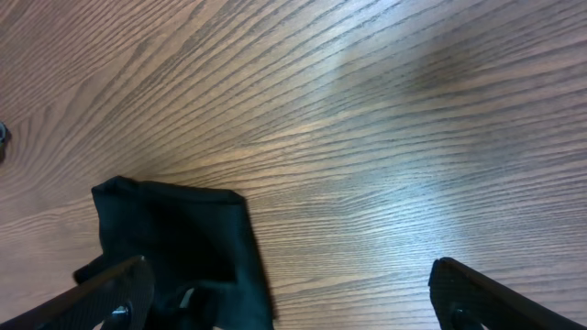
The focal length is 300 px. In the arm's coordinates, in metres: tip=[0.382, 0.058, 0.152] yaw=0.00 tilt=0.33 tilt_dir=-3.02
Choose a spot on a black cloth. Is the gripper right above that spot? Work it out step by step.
Black cloth: at (178, 225)
Where the gripper would land: (359, 120)
Error right in the picture ≈ -0.190 m
Error up in the picture ≈ -0.143 m
Picture right, in the arm's axes = (cos(yaw), sin(yaw)) = (cos(0.00), sin(0.00)) = (1.000, 0.000)
Picture up, in the arm's axes = (-sin(yaw), cos(yaw)) = (0.000, 1.000)
Move = error right × picture right + error up × picture up = -0.190 × (1.000, 0.000) + (-0.143) × (0.000, 1.000) = (-0.190, -0.143) m
New position = tip + move = (0.382, 0.058) + (-0.190, -0.143) = (0.192, -0.085) m
Distance to move = √((-0.190)² + (-0.143)²) = 0.238 m
Lined up (within 0.02 m)? 0.238 ≥ 0.02, so no
